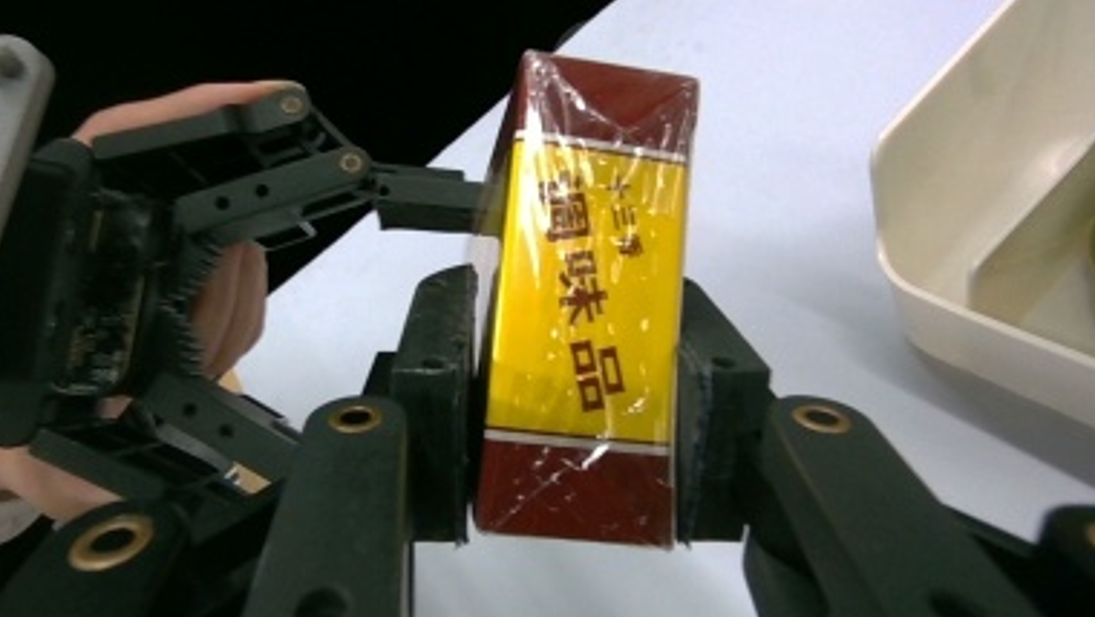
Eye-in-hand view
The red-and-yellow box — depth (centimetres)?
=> 8 cm
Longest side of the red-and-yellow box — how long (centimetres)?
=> 6 cm
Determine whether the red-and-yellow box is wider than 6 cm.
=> No
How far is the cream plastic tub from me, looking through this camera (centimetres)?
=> 25 cm
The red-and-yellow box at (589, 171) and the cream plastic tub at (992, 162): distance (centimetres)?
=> 25 cm
